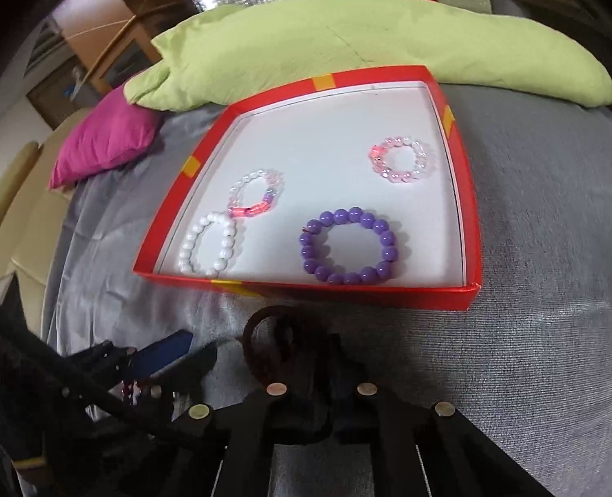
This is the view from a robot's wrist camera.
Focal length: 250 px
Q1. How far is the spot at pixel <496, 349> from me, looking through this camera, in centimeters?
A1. 8.9 centimeters, roughly.

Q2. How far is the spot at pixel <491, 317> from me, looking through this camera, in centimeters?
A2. 9.8 centimeters, roughly.

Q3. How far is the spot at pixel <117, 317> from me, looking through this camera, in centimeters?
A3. 21.5 centimeters, roughly.

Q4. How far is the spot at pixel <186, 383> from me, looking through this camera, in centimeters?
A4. 12.2 centimeters, roughly.

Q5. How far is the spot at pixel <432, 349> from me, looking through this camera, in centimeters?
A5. 10.3 centimeters, roughly.

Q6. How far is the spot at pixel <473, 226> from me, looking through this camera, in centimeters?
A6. 10.2 centimeters, roughly.

